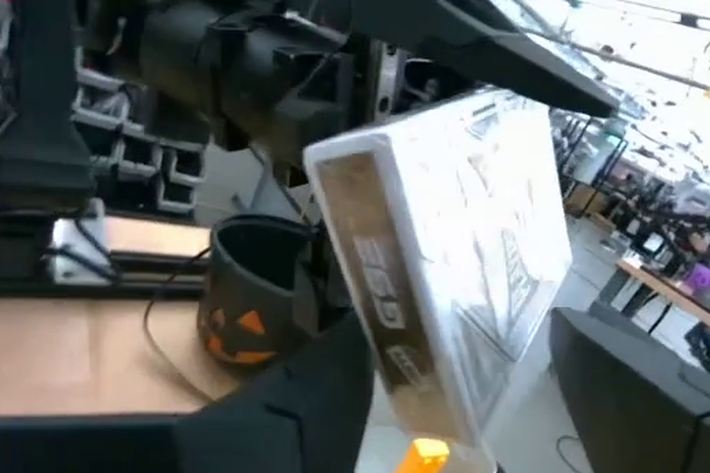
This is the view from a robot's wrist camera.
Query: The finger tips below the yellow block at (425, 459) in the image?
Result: No
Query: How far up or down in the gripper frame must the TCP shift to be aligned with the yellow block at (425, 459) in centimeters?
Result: Down 27.1 centimeters
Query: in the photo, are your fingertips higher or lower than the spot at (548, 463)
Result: Higher
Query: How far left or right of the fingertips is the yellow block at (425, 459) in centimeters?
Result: Left 0.6 centimeters
